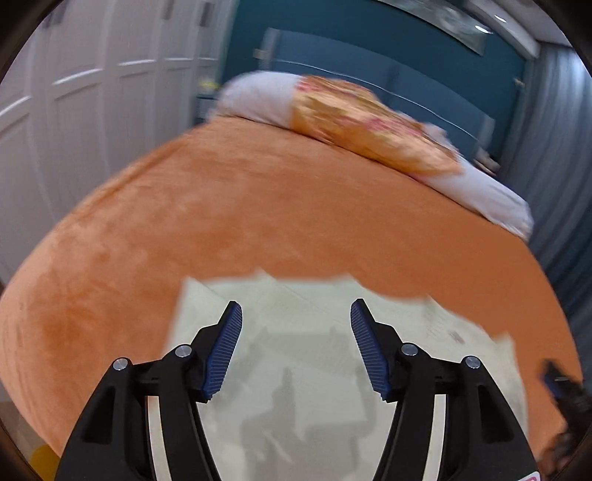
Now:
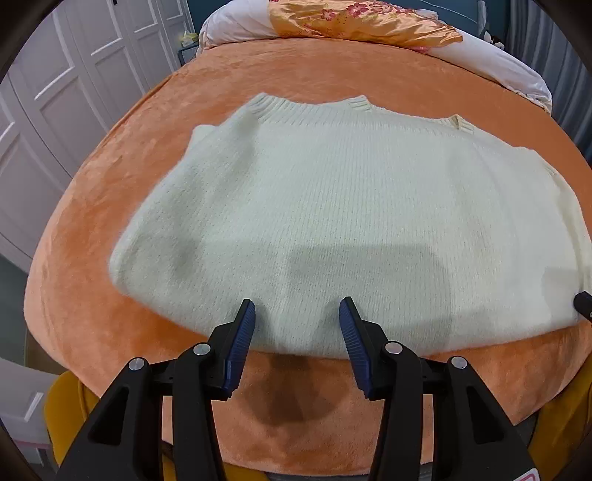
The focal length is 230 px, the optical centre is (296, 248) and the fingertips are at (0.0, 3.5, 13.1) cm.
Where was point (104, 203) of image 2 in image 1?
[86, 310]
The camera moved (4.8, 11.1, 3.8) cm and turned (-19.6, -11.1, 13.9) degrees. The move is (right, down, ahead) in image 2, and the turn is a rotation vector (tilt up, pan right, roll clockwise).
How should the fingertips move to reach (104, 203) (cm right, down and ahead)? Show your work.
Match in image 1: (86, 310)
Lens distortion: too large to triangulate
Depth by eye ≈ 20.5 cm
Right of the camera ≈ -23.8 cm
Down from the camera ≈ -5.6 cm
Offset = (right, down, depth) - fingertips = (-23.8, -5.6, 20.5) - (0.0, 3.5, 13.1) = (-23.8, -9.1, 7.4) cm
Would the fingertips close on that exact spot? no
